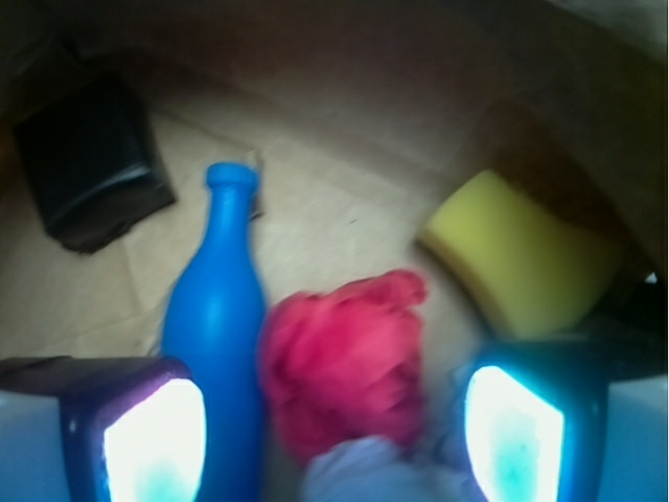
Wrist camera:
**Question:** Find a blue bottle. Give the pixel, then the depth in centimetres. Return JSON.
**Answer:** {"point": [216, 324], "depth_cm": 9.5}

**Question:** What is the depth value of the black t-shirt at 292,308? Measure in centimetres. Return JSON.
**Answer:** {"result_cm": null}

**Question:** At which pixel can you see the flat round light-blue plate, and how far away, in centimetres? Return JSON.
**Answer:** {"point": null, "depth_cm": null}

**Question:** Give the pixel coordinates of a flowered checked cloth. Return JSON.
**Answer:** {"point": null}

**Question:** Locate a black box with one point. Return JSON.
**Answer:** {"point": [92, 157]}

